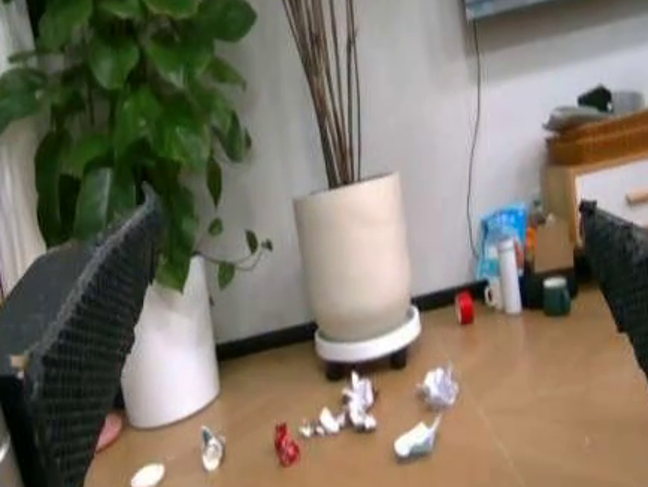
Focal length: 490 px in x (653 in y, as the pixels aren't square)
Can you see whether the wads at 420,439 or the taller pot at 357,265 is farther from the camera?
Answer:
the taller pot
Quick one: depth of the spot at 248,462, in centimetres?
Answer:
~133.8 centimetres
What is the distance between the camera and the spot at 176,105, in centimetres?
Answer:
~155.7 centimetres
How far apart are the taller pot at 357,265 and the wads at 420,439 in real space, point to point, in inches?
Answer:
~20.8 inches
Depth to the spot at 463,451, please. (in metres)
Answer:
~1.166 metres
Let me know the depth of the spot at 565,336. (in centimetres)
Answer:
~158.9 centimetres
